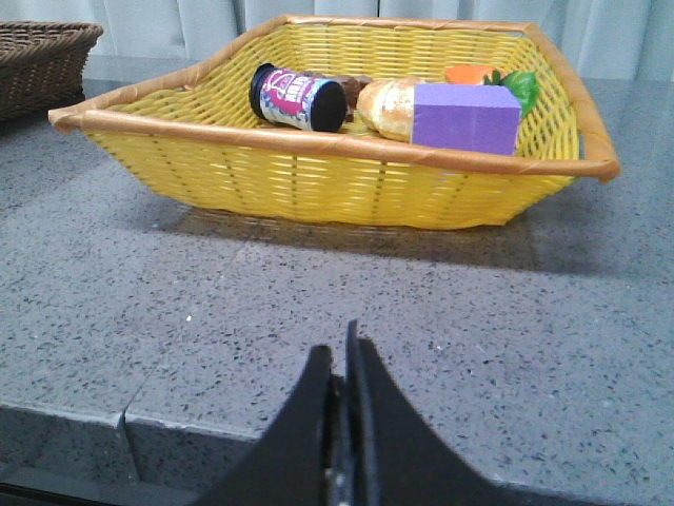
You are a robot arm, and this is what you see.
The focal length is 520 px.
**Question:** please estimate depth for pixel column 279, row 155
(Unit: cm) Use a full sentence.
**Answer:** The camera is separated from pixel column 279, row 155 by 27 cm.

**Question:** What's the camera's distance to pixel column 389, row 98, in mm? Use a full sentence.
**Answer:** The camera is separated from pixel column 389, row 98 by 415 mm.

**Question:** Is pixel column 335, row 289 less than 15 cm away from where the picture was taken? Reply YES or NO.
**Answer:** NO

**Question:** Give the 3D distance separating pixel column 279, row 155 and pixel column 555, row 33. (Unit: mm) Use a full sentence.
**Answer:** A straight line from pixel column 279, row 155 to pixel column 555, row 33 would be 556 mm long.

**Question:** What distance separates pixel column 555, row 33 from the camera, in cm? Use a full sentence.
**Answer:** From the lens, pixel column 555, row 33 is about 67 cm away.

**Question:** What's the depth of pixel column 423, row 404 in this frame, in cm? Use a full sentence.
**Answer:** Relative to the camera, pixel column 423, row 404 sits at a depth of 20 cm.

